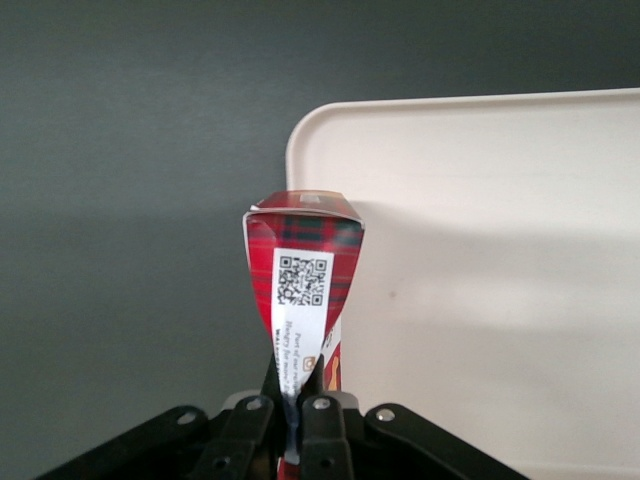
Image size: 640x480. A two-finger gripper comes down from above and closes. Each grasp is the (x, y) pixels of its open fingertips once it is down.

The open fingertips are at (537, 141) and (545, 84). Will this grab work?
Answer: No

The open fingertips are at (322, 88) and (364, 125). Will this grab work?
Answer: No

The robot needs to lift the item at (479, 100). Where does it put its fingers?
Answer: [[376, 73], [390, 135]]

